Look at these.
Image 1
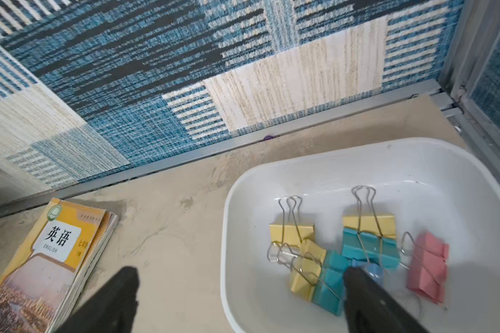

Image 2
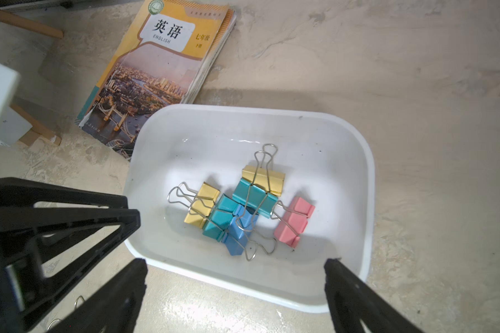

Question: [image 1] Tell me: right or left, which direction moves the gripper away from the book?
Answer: right

